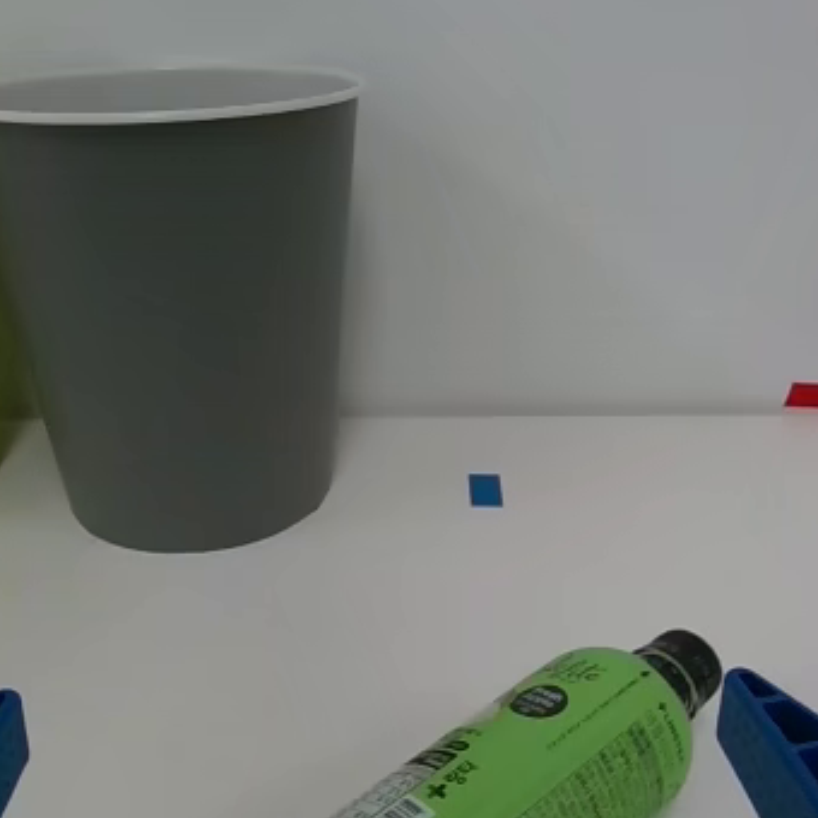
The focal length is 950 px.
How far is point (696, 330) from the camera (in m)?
0.640
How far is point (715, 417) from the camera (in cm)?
65.7
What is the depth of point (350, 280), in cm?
62.7
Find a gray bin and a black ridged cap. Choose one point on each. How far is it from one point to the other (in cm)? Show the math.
Gray bin: at (174, 292), depth ≈ 43.2 cm
Black ridged cap: at (689, 665), depth ≈ 35.8 cm
Gap across the image ≈ 26.0 cm
Depth gap = 43.2 - 35.8 = 7.4 cm
Straight-line distance = sqrt(gap across the image^2 + depth gap^2) = sqrt(26.0^2 + 7.4^2) = 27.0 cm
